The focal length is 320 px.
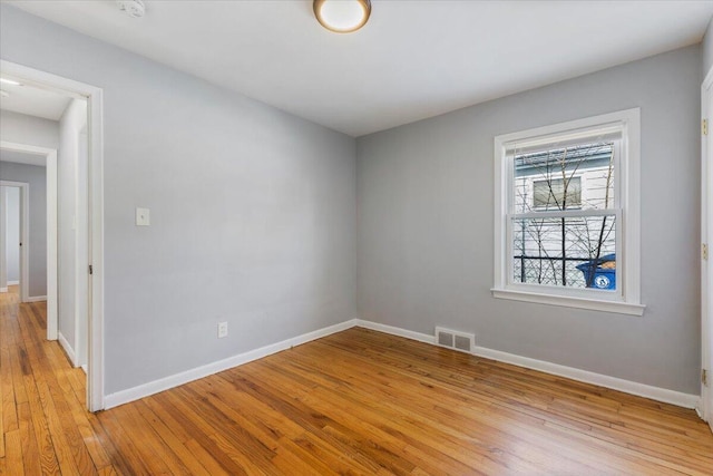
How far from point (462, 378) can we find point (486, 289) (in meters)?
0.90

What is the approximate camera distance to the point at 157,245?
95.6 inches

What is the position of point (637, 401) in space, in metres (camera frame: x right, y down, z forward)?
(1.98, 1.15, 2.27)

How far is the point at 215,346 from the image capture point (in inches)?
110

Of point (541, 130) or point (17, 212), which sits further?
point (17, 212)

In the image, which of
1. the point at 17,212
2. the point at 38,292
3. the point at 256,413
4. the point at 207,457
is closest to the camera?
the point at 207,457

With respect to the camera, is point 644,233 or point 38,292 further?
point 38,292

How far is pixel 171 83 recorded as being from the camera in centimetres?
250

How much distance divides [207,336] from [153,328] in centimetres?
45

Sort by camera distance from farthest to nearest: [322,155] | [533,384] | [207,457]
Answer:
[322,155], [533,384], [207,457]

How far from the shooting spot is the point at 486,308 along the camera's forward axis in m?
3.12

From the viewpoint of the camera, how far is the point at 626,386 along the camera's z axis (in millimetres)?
2404

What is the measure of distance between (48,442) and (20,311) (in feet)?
14.9

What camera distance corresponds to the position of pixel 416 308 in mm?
3656

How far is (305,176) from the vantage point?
3.62 m

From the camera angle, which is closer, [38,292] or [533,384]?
[533,384]

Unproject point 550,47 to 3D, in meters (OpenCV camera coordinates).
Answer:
(1.33, -1.31, 2.21)

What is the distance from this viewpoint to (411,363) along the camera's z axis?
9.73 ft

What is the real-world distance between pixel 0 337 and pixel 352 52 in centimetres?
487

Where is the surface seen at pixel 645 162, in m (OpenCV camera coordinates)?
(2.09, -0.55, 2.33)

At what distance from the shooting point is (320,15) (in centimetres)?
184

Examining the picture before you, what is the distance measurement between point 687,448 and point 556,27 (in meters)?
2.54

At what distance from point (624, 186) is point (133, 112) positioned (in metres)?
3.68
